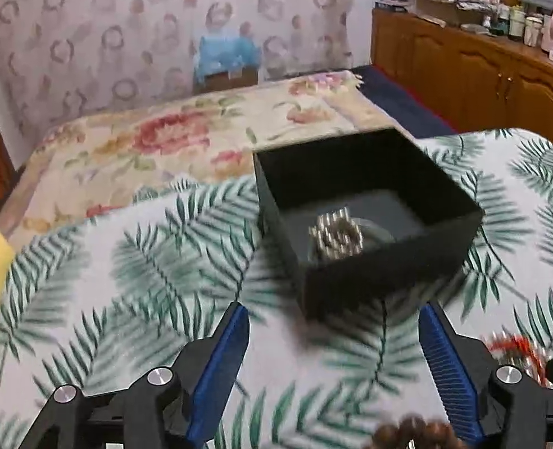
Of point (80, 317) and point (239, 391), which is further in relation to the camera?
point (80, 317)

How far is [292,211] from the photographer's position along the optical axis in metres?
0.294

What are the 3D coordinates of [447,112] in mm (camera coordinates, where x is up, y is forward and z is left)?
(594, 1585, -876)

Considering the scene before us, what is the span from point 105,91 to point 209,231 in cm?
193.5

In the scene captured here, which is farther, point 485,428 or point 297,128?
point 297,128

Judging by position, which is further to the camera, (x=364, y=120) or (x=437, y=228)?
(x=364, y=120)

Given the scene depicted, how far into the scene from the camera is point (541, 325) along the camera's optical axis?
0.182m

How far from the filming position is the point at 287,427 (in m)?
0.165

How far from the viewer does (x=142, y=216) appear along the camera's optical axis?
30.9 cm

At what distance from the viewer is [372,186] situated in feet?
1.003

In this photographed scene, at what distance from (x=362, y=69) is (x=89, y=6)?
1.539 meters

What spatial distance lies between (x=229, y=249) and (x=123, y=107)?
196.5 cm

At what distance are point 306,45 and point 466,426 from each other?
7.240 feet

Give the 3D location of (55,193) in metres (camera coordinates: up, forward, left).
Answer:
(0.082, 0.830, 0.629)

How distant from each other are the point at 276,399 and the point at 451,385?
0.124m

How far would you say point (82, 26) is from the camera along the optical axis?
1.481 meters

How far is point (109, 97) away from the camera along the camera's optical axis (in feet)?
5.886

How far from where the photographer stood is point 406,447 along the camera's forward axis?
0.436ft

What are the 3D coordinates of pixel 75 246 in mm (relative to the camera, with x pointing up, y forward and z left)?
(-21, 287, 192)

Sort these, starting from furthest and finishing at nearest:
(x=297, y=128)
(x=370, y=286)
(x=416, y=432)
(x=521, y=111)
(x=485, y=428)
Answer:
(x=521, y=111) → (x=297, y=128) → (x=370, y=286) → (x=416, y=432) → (x=485, y=428)

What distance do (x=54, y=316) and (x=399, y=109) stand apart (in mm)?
1160

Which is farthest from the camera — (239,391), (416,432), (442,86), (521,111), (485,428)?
(442,86)

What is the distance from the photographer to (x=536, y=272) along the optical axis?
0.708 feet
